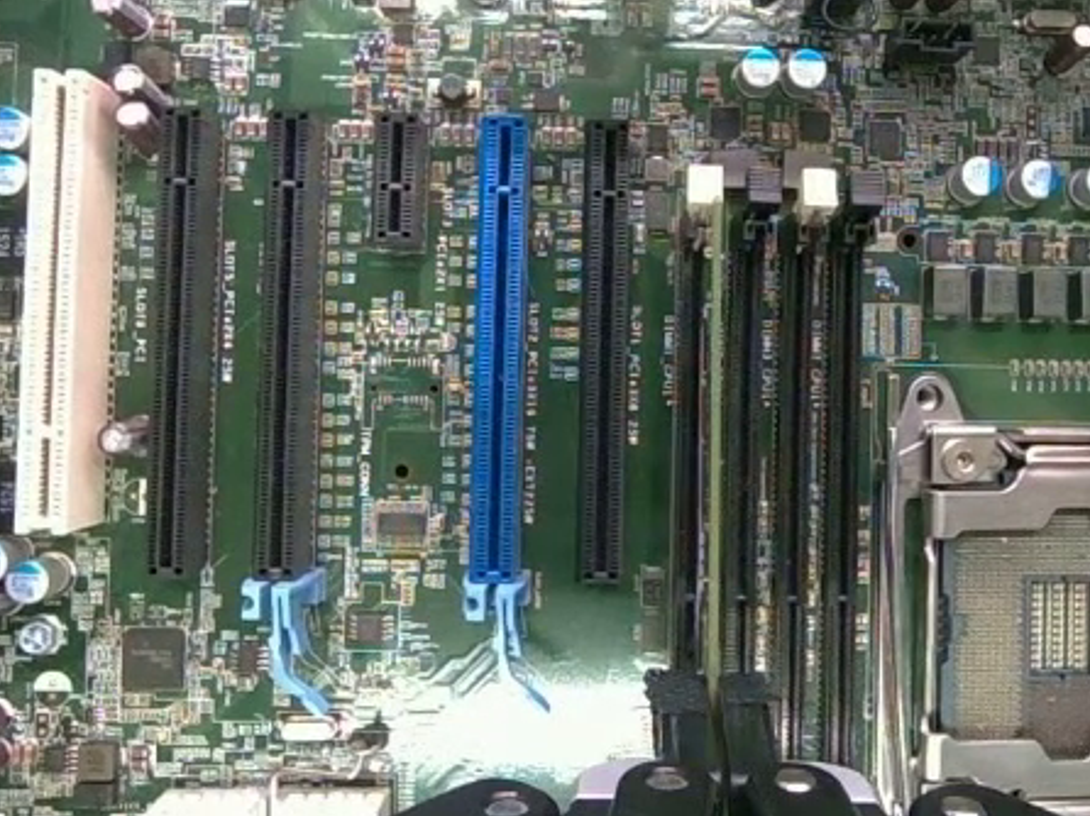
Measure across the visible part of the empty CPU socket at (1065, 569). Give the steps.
Actual span ≈ 7.7 cm
Opposite edges: (1065, 423), (1065, 800)
Span in pixels = 800 − 423 = 377 px
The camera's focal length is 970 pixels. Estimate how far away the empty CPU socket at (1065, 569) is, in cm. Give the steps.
Distance from the camera = focal length × actual span / span in pixels = 970 × 7.7 / 377 = 19.8 cm
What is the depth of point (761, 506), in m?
0.20
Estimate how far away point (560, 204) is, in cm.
19.9
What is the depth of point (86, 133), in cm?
18.1
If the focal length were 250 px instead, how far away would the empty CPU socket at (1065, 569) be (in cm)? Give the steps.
Distance from the camera = focal length × actual span / span in pixels = 250 × 7.7 / 377 = 5.1 cm
